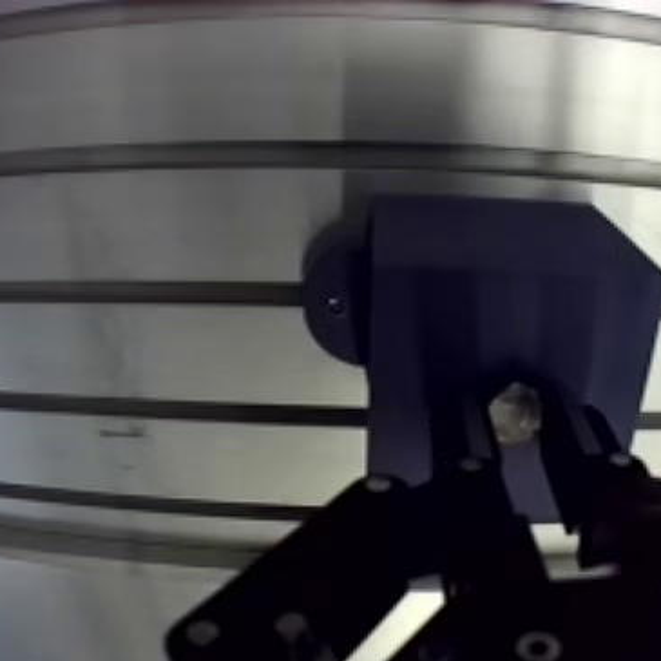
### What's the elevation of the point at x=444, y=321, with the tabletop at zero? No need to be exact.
Its height is 3 inches.

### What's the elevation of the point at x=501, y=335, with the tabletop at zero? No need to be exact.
Its height is 3 inches.

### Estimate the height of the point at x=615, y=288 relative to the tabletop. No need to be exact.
It's 3 inches up.

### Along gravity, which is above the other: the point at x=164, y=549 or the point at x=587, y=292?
It's the point at x=587, y=292.

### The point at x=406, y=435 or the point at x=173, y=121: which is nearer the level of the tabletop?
The point at x=173, y=121 is lower.

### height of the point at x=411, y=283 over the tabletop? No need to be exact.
Its height is 3 inches.

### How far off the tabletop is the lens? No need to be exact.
The camera is at 9 inches.

